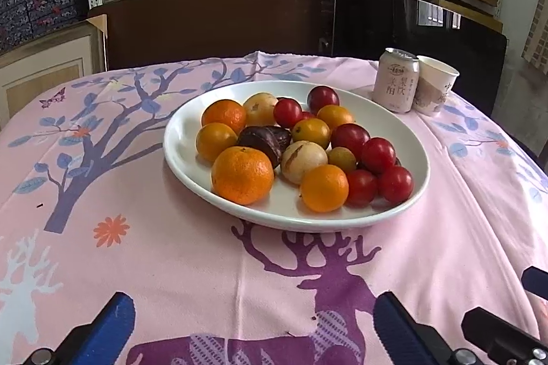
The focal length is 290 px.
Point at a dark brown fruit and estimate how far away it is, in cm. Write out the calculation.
Pixel: (258, 137)
Edge pixels: (243, 129), (281, 153)
Size in pixels = √((281 − 243)² + (153 − 129)²) = 45 px
Actual size ≈ 3.7 cm
Distance from the camera = focal length × actual size / size in pixels = 290 × 3.7 / 45 = 23.8 cm
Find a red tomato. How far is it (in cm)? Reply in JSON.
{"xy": [396, 183], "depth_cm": 20.1}
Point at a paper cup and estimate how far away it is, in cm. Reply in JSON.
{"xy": [436, 75], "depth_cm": 33.2}
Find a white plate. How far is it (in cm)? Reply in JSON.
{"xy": [380, 123], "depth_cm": 30.7}
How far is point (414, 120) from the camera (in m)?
0.369
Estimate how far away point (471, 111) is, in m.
0.401
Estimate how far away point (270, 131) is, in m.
0.243
